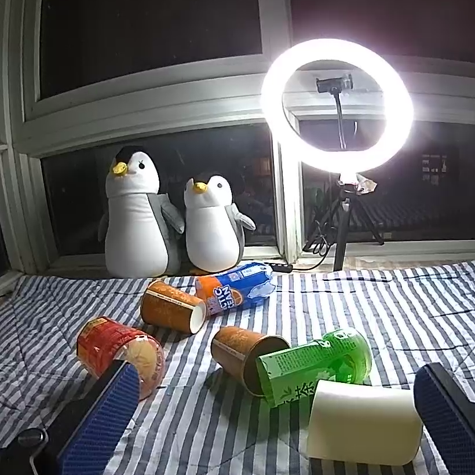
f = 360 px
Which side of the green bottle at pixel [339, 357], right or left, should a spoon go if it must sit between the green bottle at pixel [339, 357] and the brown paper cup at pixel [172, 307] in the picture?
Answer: Left.
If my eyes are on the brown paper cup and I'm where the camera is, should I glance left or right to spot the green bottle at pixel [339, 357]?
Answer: Right.
